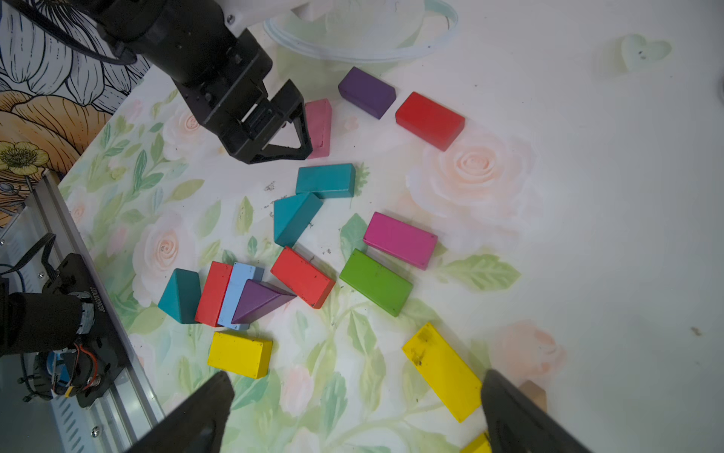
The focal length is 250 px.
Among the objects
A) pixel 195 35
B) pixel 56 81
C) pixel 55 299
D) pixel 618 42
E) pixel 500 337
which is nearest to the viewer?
pixel 195 35

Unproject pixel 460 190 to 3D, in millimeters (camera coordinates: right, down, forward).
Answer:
(96, -39, 230)

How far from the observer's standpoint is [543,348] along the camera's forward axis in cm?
18.5

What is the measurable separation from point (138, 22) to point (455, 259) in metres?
0.260

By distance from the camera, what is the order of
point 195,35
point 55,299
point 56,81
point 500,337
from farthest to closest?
point 56,81 → point 55,299 → point 500,337 → point 195,35

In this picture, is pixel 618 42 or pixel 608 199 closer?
pixel 608 199

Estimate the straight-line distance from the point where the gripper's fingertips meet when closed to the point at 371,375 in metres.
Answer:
0.135

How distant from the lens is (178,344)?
0.281 m

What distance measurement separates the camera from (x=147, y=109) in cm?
40.2

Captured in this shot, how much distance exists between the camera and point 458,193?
0.752 ft

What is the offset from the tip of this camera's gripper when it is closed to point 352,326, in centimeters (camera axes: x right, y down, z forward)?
(-0.4, 2.6, 13.5)

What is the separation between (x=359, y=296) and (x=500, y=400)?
0.160 metres

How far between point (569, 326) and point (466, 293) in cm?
7.1

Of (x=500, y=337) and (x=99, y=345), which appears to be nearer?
(x=500, y=337)

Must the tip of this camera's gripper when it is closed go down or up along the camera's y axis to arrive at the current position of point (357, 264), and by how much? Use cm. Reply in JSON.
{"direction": "up", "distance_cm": 2.7}

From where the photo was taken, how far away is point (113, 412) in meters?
0.286

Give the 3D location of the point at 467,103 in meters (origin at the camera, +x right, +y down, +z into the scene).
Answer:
(0.109, -0.121, 0.247)

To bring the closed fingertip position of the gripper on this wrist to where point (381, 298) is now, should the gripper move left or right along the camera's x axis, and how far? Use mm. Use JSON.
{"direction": "right", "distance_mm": 21}

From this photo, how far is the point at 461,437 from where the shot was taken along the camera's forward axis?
0.614 ft

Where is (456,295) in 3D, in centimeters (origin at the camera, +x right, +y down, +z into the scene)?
(8.4, 4.6, 21.1)

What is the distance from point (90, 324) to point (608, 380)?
51.7 centimetres

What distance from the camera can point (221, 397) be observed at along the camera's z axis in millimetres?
87

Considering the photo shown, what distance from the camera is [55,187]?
431 mm

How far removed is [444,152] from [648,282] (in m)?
0.172

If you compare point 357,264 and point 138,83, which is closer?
point 357,264

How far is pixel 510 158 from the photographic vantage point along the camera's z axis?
0.223 meters

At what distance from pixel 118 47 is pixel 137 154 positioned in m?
0.291
